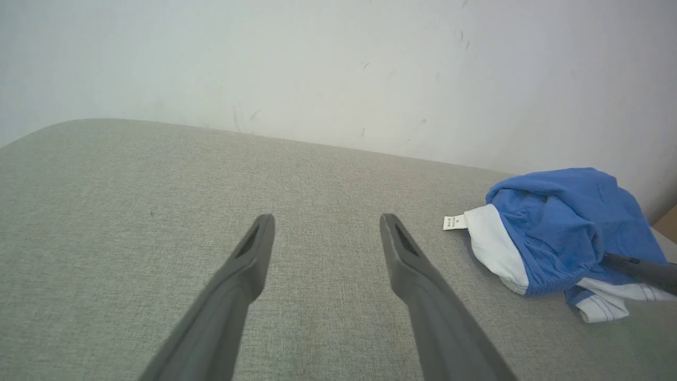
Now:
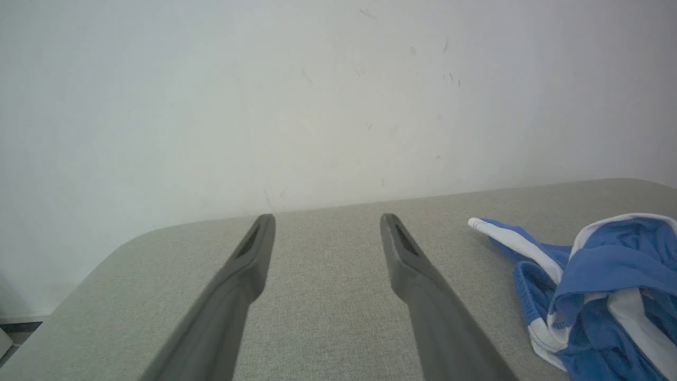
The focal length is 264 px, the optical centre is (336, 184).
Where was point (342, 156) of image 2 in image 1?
[327, 92]
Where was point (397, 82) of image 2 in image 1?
[407, 25]
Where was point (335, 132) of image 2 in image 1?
[327, 62]
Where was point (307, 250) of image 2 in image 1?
[271, 172]
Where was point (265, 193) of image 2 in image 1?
[233, 112]
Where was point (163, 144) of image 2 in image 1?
[122, 18]
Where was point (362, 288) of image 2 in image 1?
[326, 218]
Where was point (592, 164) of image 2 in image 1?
[554, 169]
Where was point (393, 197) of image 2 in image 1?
[368, 151]
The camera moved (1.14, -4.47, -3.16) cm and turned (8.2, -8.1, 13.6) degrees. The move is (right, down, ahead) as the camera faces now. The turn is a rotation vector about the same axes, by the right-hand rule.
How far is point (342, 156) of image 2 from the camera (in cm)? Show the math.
Same point in image 1: (327, 92)
Lens distortion: small
Corrected for the turn = (327, 92) rotated by (-8.2, 8.1, -13.6) degrees = (347, 132)
Shift in y = 132 - 156 = -24 px
Pixels from centre = 132 - 184 = -52 px
Depth = (focal length * move down - pixels from centre * move ahead) / shift = (264 * (-4.47) - (-52) * (-3.16)) / (-24) = (-1180.08 - 164.32) / (-24) = -1344.4 / (-24) = 56.0 cm
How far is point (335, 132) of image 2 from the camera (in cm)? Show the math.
Same point in image 1: (327, 62)
Lens distortion: small
Corrected for the turn = (327, 62) rotated by (-8.2, 8.1, -13.6) degrees = (341, 106)
Shift in y = 106 - 132 = -26 px
Pixels from centre = 106 - 184 = -78 px
Depth = (focal length * move down - pixels from centre * move ahead) / shift = (264 * (-4.47) - (-78) * (-3.16)) / (-26) = (-1180.08 - 246.48) / (-26) = -1426.56 / (-26) = 54.9 cm
